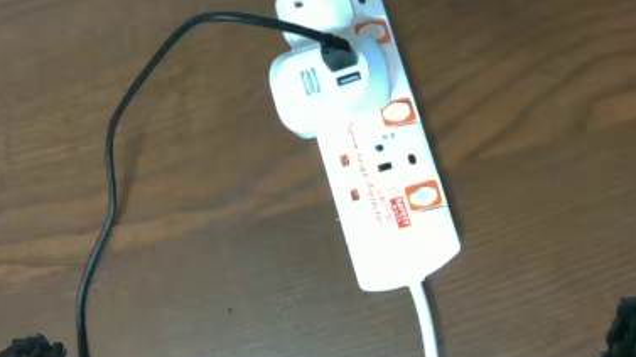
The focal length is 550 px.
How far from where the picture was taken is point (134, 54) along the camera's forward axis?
1.293 feet

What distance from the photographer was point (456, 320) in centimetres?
34.5

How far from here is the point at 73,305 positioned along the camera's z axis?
37.9cm

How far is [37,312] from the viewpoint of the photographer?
38.2 centimetres

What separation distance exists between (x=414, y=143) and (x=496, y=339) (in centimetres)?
13.1

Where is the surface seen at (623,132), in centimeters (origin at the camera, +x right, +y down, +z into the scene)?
(19.4, -3.0, 34.7)

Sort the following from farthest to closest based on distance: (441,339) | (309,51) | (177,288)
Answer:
(177,288), (441,339), (309,51)

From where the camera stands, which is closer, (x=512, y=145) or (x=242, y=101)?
(x=512, y=145)

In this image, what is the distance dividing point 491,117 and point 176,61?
222mm

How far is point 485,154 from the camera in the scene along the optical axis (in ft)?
1.166

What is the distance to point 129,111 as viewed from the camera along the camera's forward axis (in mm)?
390

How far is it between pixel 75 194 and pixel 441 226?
254 mm

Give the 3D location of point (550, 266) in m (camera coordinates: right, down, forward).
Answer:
(0.144, 0.055, 0.342)

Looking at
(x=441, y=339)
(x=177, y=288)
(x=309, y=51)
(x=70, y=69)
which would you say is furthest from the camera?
(x=70, y=69)

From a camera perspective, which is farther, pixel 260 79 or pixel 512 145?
pixel 260 79

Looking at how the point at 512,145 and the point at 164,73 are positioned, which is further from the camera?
the point at 164,73

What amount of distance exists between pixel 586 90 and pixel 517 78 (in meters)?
0.044

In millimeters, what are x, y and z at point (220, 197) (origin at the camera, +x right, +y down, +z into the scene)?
(-67, 13, 373)

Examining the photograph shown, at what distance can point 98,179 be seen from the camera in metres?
0.387

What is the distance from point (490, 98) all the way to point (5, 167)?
34.8 cm

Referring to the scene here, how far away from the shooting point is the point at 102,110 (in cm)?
39.3

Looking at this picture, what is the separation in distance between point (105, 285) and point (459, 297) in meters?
0.238

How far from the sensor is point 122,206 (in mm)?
382
